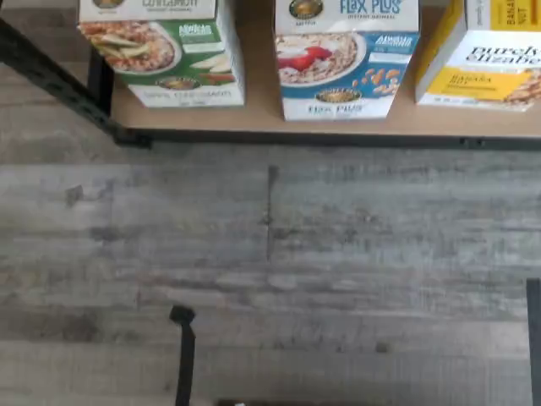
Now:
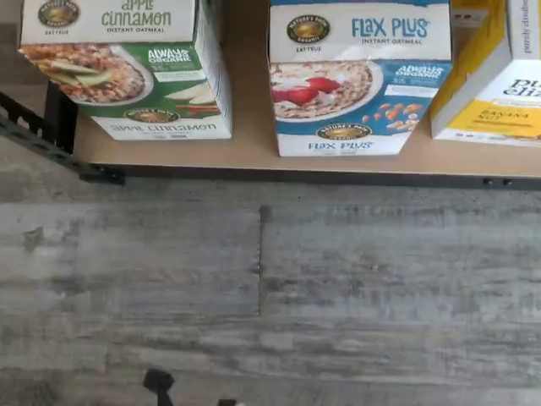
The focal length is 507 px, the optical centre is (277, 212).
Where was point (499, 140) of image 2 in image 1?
[471, 104]
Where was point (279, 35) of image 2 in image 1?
[283, 12]
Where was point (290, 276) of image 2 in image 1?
[294, 226]
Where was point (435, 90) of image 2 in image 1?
[408, 57]
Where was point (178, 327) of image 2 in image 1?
[199, 270]
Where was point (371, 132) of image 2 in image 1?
[361, 95]
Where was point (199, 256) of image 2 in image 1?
[216, 210]
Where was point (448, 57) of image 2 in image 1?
[416, 29]
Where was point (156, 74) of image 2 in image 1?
[184, 45]
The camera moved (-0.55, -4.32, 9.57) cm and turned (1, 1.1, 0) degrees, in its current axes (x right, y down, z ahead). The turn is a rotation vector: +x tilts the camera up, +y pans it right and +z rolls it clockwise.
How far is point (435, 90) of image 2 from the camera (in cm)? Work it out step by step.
In image 1: (408, 57)
Lens distortion: small
Without the rotation = (408, 57) rotated by (-1, -1.1, 0) degrees = (397, 67)
Disparity in x = 397 − 435 = -38 px
Pixels from centre = 397 − 277 = 120 px
Depth = (focal length × move right − pixels from centre × move ahead) ÷ disparity = (507 × (-0.55) − 120 × 9.57) ÷ (-38) = (-278.85 − 1148.4) ÷ (-38) = -1427.25 ÷ (-38) = 37.6 cm
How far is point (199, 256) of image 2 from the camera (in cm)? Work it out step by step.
In image 1: (216, 210)
Lens distortion: small
Without the rotation = (216, 210) rotated by (-1, -1.1, 0) degrees = (206, 219)
Disparity in y = 219 − 256 = -37 px
Pixels from centre = 219 − 212 = 7 px
Depth = (focal length × move down − pixels from centre × move ahead) ÷ disparity = (507 × (-4.32) − 7 × 9.57) ÷ (-37) = (-2190.24 − 66.99) ÷ (-37) = -2257.23 ÷ (-37) = 61.0 cm
